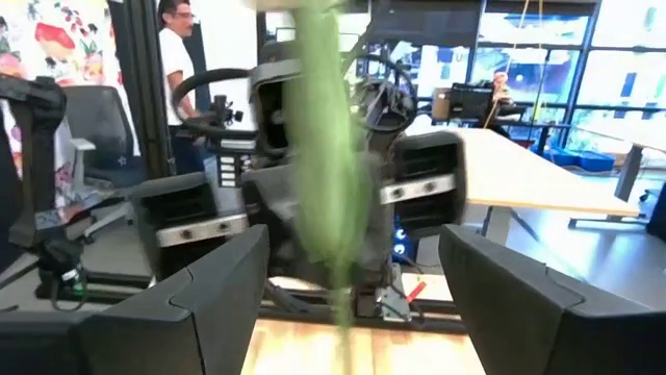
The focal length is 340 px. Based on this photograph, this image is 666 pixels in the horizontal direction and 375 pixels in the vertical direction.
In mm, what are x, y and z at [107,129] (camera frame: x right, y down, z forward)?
(-1667, -407, 2496)

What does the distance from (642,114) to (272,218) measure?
5.833 metres

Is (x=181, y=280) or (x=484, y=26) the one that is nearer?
(x=181, y=280)

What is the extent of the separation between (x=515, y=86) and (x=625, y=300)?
507.0 cm

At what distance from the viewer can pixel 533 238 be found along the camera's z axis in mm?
2804

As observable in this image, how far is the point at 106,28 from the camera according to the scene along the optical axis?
8.247 feet

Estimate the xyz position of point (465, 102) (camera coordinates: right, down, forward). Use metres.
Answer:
(1.531, -0.926, 3.813)

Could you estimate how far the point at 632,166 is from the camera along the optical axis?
2876 mm

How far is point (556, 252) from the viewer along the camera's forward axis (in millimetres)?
2587

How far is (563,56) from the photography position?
4.204 meters

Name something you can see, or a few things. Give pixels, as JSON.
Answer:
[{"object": "person", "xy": [178, 63]}]

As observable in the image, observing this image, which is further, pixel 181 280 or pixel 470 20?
pixel 470 20

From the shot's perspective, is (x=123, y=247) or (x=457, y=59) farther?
(x=457, y=59)

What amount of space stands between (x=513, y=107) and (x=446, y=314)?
3.925 metres

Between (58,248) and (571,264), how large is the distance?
9.624 feet

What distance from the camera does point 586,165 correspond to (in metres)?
4.200

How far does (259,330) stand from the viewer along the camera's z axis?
0.600 m

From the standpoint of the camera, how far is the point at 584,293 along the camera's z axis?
0.064m
